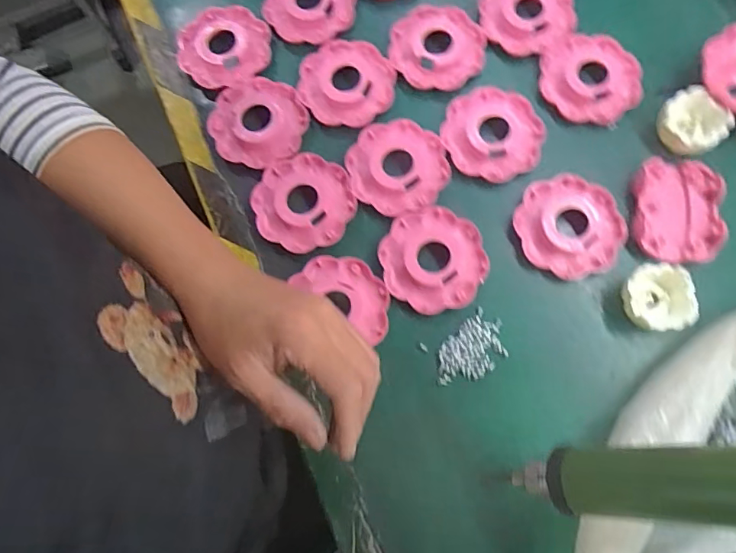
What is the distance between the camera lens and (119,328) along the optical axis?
0.239m

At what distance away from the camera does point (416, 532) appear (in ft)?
1.202

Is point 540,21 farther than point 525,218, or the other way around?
point 540,21

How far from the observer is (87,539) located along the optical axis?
197 millimetres

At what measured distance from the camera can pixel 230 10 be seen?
46.6 cm

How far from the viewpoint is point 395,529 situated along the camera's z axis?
0.367 metres

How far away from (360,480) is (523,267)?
215 mm

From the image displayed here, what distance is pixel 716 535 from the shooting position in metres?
0.331

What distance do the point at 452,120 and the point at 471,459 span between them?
285 millimetres

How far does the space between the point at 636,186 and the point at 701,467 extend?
23.7 cm

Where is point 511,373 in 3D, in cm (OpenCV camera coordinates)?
(11.4, 7.7, 38.8)

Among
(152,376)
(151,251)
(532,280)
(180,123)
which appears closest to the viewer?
(152,376)

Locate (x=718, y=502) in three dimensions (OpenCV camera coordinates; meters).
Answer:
(0.177, 0.114, 0.250)

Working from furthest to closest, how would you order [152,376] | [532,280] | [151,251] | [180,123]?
[180,123], [532,280], [151,251], [152,376]

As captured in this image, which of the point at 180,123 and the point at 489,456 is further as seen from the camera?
the point at 180,123

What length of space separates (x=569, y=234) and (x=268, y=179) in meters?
0.260

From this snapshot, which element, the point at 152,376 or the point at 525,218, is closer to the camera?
the point at 152,376

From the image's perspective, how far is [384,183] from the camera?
42.0cm

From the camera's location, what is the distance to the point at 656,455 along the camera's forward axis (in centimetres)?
28.1

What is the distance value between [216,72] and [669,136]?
0.400 m

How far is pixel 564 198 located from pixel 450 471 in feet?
0.788

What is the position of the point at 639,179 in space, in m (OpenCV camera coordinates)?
(0.225, -0.081, 0.409)

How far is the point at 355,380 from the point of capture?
0.276m
